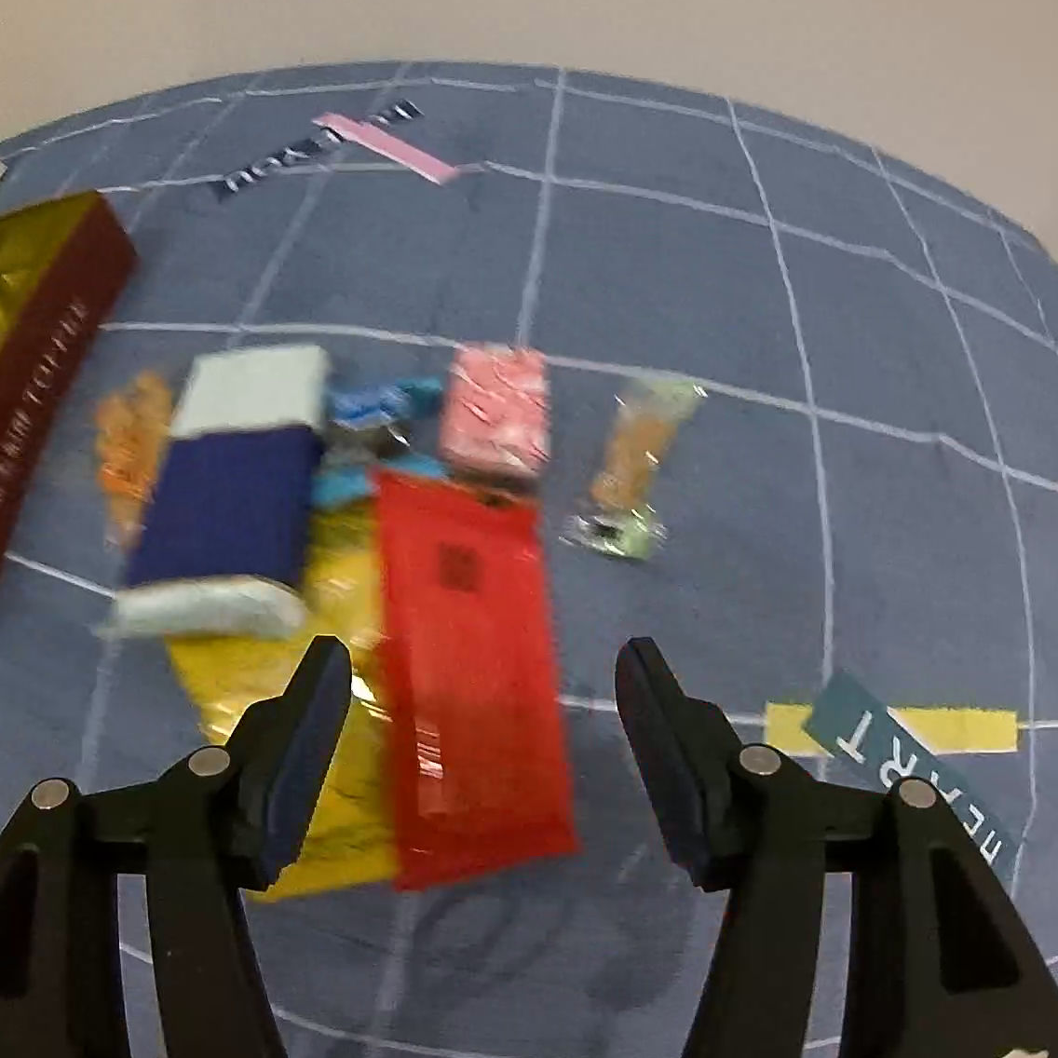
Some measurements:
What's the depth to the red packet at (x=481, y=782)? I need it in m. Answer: around 0.130m
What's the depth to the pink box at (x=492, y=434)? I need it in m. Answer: around 0.181m
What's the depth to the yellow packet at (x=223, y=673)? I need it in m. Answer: around 0.142m
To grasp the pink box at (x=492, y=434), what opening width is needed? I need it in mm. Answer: around 34mm
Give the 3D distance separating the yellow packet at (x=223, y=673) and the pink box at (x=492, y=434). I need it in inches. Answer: around 4.3in
